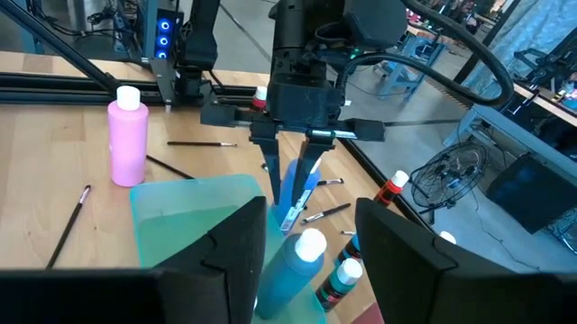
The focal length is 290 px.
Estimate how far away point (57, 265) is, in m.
0.351
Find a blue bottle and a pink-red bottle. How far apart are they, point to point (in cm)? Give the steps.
Blue bottle: at (295, 265), depth ≈ 30.7 cm
Pink-red bottle: at (127, 109), depth ≈ 39.0 cm
Difference across the image ≈ 28.4 cm
Depth difference = 39.0 - 30.7 = 8.3 cm
Straight-line distance = sqrt(difference across the image^2 + depth difference^2) = sqrt(28.4^2 + 8.3^2) = 29.6 cm
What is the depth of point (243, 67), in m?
2.879
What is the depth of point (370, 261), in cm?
9.3
